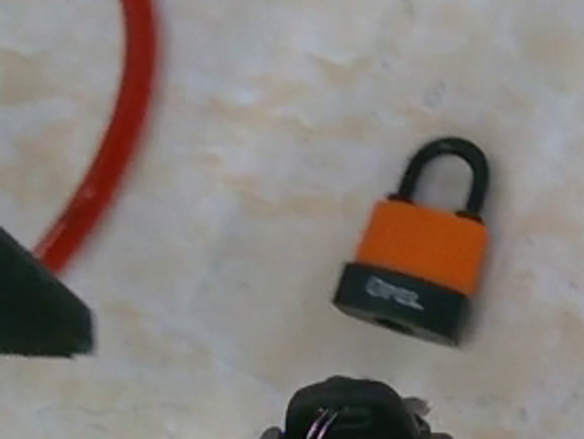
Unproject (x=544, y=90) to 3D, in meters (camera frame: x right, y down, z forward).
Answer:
(0.092, -0.047, 0.305)

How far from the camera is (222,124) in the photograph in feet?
1.147

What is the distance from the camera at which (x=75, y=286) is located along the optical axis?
13.87 inches

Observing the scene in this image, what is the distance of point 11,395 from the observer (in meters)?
0.348

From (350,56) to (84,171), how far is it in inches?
4.79

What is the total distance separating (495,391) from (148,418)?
0.134 m

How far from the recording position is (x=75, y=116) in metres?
0.378

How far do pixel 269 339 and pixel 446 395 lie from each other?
71 millimetres

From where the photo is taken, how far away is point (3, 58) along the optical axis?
402 millimetres

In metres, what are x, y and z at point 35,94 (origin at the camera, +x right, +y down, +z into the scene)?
(-0.110, -0.053, 0.389)

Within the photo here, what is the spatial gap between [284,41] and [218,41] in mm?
30

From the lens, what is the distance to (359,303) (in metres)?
0.281

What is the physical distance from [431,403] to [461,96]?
0.377ft

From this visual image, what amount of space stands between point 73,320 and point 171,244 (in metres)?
0.118

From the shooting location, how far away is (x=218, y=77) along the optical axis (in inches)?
14.06

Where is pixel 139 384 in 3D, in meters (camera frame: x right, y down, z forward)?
(-0.059, 0.065, 0.328)

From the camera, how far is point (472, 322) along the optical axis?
0.288 m

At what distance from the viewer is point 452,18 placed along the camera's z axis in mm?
327
